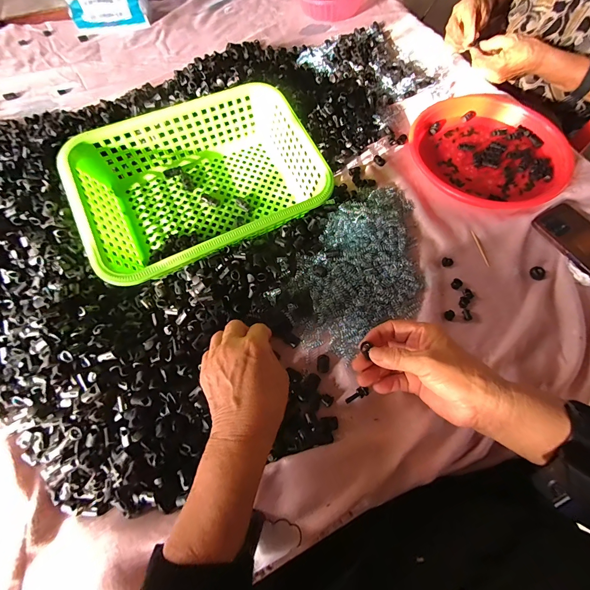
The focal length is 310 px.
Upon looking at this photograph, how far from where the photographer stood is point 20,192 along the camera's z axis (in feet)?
1.403

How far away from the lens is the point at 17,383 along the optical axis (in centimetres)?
38.5

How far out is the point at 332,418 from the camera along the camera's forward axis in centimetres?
36.3

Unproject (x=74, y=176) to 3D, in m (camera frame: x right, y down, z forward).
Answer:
(-0.264, -0.147, 0.394)

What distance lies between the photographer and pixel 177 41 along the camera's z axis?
695 millimetres

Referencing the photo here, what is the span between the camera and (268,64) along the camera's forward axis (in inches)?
22.42

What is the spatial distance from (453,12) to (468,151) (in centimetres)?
32.9

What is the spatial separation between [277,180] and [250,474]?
1.268 feet

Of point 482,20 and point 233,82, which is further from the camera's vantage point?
point 482,20

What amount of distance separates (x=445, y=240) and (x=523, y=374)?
0.197 m

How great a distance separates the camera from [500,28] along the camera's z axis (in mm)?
633

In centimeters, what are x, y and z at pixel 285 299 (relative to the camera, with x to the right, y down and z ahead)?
(-0.9, 0.3, 40.7)

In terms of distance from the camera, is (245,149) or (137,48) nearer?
(245,149)

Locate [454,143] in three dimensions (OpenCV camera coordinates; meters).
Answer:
(0.286, -0.270, 0.505)

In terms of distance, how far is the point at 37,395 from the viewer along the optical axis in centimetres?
36.7

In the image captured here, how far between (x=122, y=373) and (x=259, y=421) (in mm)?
174

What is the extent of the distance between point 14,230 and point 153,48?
21.52 inches

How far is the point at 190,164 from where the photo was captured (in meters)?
0.484

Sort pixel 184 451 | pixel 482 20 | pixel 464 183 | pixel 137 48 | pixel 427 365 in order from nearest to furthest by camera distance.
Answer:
1. pixel 427 365
2. pixel 184 451
3. pixel 464 183
4. pixel 482 20
5. pixel 137 48

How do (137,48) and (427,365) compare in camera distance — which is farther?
(137,48)

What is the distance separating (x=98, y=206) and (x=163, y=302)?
146 millimetres

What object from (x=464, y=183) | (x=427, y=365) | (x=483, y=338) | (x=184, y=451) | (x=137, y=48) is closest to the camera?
(x=427, y=365)

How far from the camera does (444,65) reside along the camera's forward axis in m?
0.595
